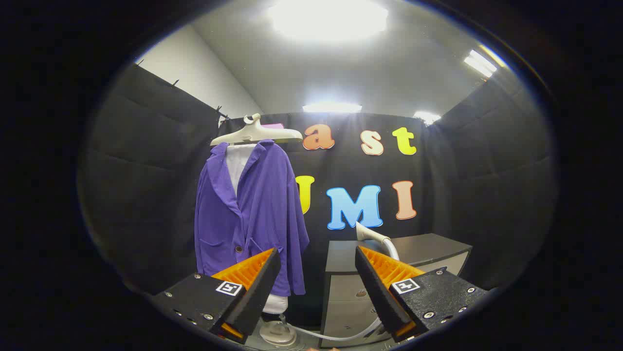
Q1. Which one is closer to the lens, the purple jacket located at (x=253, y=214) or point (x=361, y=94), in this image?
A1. The purple jacket located at (x=253, y=214), I think.

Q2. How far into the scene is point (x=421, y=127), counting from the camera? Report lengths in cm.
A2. The camera is 108.9 centimetres from point (x=421, y=127).

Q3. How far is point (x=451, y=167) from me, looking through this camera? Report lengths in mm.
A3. 784 millimetres or so.

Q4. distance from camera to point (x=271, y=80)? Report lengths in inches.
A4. Roughly 84.3 inches.

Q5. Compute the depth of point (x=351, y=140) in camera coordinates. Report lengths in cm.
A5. That's 111.0 centimetres.

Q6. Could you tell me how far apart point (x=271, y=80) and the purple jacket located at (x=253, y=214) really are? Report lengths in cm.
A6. Just about 277.8 centimetres.

